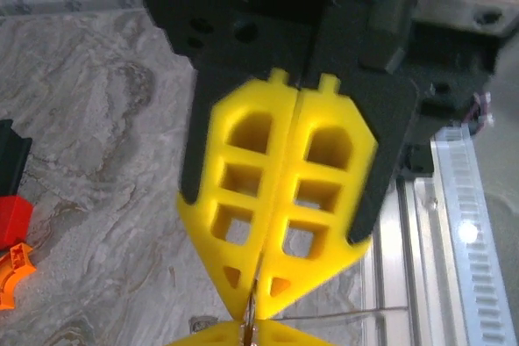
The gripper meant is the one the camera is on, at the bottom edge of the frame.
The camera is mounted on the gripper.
The red block is on the left or the right of the end effector? Tell me briefly. Answer: Confirmed: left.
How far past the fingertips, in the pointing direction, is the red block? Tell me briefly. Answer: Roughly 282 mm ahead of the tips.
